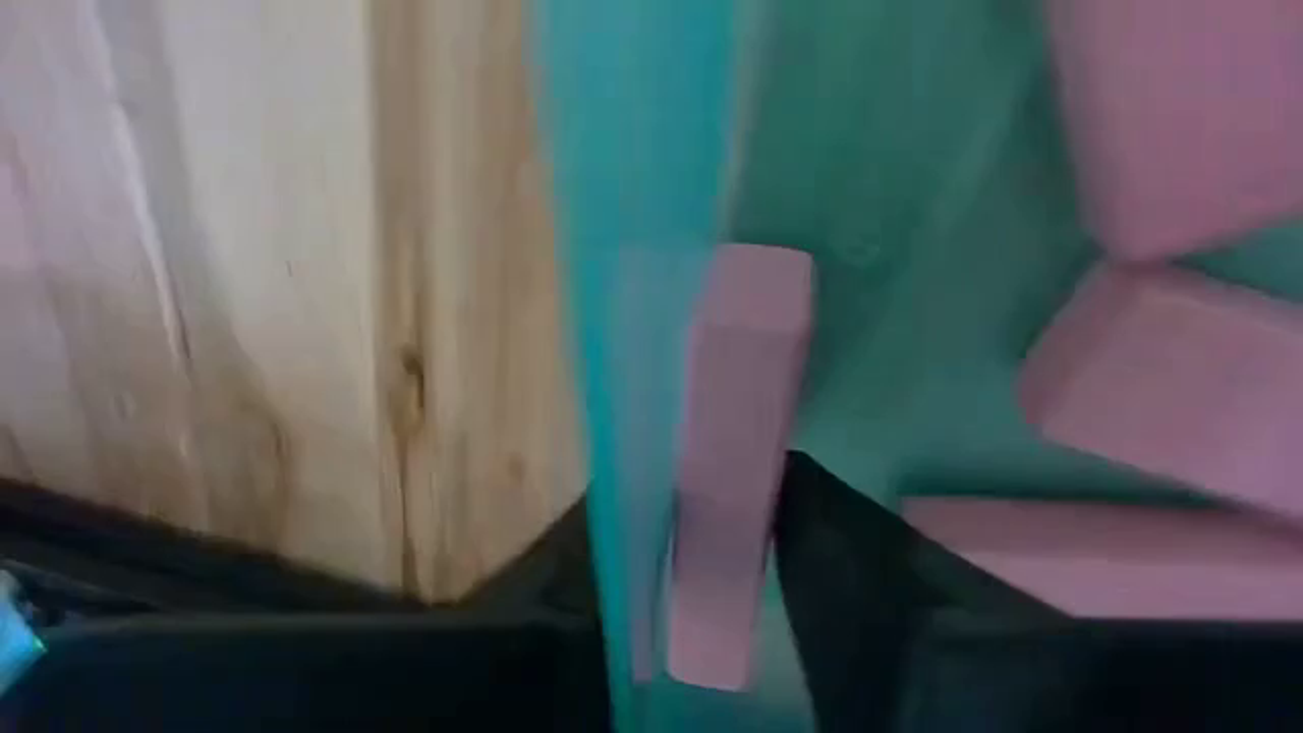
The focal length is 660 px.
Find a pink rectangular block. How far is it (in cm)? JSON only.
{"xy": [1161, 387], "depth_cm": 9.3}
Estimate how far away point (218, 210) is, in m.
0.116
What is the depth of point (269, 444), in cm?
14.6
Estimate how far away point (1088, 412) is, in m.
0.097
